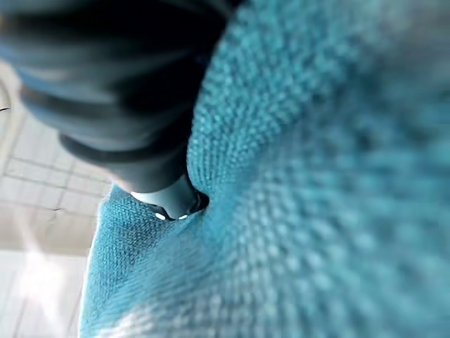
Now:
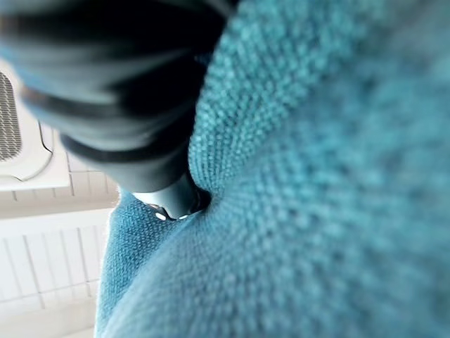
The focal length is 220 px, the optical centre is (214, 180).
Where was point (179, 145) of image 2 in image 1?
on the gripper
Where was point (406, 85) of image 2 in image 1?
out of view
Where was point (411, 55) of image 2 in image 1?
out of view
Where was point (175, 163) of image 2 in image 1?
on the gripper
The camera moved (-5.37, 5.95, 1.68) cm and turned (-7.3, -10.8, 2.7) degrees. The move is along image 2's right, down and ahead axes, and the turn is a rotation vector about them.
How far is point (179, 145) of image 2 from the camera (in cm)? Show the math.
In image 1: it moves with the camera, so can't triangulate
Depth by eye ≈ 7.2 cm
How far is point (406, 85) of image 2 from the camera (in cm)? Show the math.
In image 1: out of view, so can't triangulate
Depth by eye ≈ 3.8 cm
